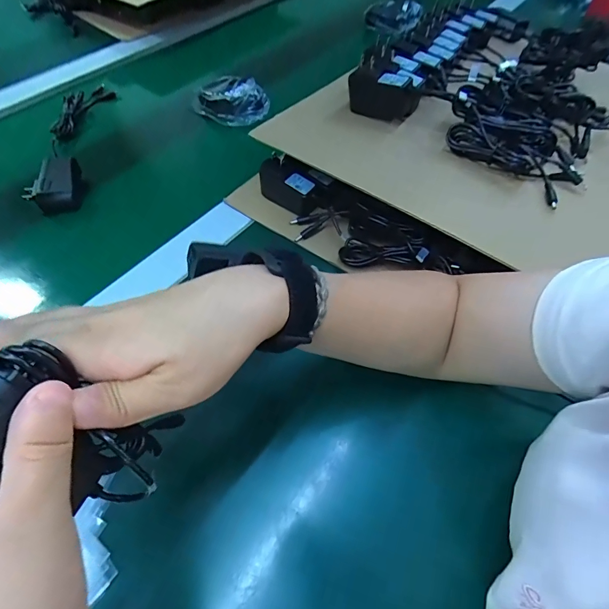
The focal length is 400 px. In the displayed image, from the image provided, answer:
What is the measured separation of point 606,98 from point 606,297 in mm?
590

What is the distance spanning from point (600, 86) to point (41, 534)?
30.75 inches

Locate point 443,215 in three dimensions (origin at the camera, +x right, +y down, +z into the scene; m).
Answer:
(0.178, -0.114, 0.509)

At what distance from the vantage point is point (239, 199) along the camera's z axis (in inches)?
18.94

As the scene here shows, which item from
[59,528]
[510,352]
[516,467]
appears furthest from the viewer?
[516,467]

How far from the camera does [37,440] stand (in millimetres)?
144

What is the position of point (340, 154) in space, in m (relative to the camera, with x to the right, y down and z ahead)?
(0.046, -0.194, 0.513)

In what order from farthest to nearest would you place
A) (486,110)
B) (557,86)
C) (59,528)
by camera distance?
(557,86) > (486,110) > (59,528)

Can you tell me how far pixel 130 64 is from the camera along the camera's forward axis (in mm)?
778

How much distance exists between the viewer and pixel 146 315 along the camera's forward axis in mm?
182

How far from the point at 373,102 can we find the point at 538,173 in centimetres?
19.9

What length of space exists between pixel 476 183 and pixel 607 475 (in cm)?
33.0

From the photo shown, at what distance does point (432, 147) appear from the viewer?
1.462 ft

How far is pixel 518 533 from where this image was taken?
8.82 inches

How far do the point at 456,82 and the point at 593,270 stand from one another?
1.101ft

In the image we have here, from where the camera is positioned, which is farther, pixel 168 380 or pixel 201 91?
pixel 201 91

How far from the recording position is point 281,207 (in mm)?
484

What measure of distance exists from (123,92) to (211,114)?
320 millimetres

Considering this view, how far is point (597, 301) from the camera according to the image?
0.213m

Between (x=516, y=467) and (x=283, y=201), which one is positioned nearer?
(x=516, y=467)

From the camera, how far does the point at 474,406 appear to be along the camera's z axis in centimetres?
33.6

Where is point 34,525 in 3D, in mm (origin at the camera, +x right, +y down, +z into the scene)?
(-91, 74, 134)
